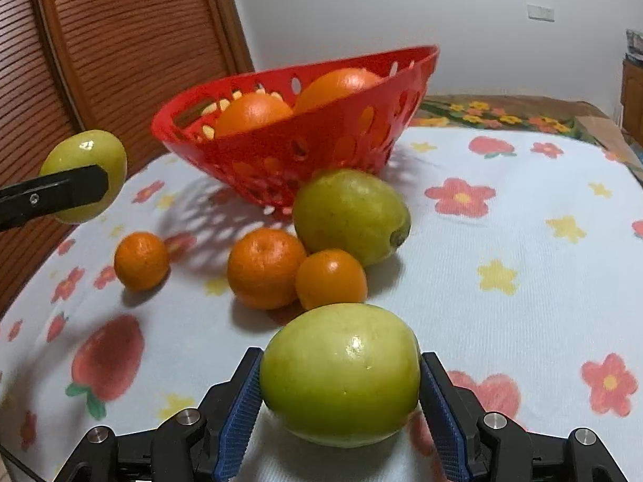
The span of the larger green pear-like fruit along its longest direction is 64 millimetres.
The real-world distance between the red perforated basket @ (x=297, y=154) and the larger green pear-like fruit @ (x=350, y=217) is approximately 55 millimetres.
